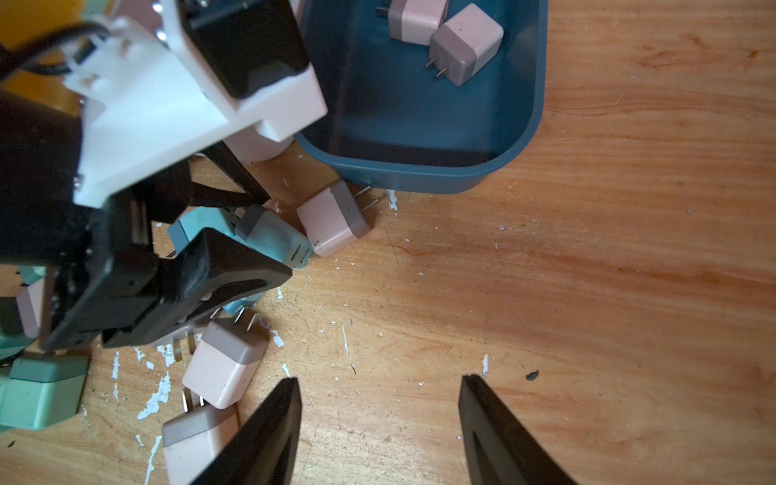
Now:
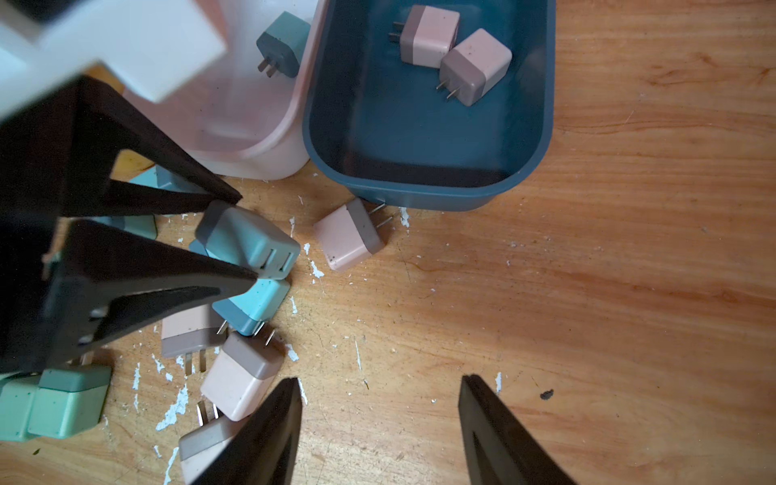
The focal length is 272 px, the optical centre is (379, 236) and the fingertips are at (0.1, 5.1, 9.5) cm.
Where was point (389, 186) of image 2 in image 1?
[376, 166]
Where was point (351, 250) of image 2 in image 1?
[336, 234]
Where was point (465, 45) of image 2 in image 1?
[455, 20]
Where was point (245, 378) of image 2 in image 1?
[229, 365]
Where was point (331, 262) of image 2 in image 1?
[315, 246]
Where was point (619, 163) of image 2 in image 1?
[608, 145]
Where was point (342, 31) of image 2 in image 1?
[327, 2]
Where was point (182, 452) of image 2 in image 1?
[164, 439]
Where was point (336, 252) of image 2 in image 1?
[320, 236]
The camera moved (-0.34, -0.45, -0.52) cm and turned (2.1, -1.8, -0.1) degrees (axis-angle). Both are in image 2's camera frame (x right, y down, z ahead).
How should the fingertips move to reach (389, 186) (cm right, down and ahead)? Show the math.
In image 1: (376, 166)
Lens distortion: small
Without the rotation = (376, 166) rotated by (-2.1, 1.8, 0.1) degrees = (385, 177)
Shift in y = 177 − 186 = -9 px, too small to triangulate
Depth ≈ 17.5 cm
Right of the camera ≈ 0.6 cm
Down from the camera ≈ -3.0 cm
From the fingertips = (right, down, depth) − fingertips = (0.6, -3.0, 17.5) − (0.1, 5.1, 9.5) = (0.5, -8.1, 8.0) cm
Between the fingers? no
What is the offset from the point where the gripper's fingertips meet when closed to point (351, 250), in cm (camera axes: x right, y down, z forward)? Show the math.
In image 1: (336, 234)
Lens distortion: small
Without the rotation = (336, 234) rotated by (-2.1, 1.8, 0.1) degrees = (345, 244)
Shift in x = 345 − 351 = -6 px, too small to triangulate
Depth ≈ 20.9 cm
Right of the camera = (x − centre x) × depth ÷ focal length = (351 − 379) × 20.9 ÷ 272 = -2.2 cm
Down from the camera = (y − centre y) × depth ÷ focal length = (250 − 236) × 20.9 ÷ 272 = 1.1 cm
From the fingertips = (right, down, depth) − fingertips = (-2.2, 1.1, 20.9) − (0.1, 5.1, 9.5) = (-2.3, -4.0, 11.4) cm
Between the fingers? no
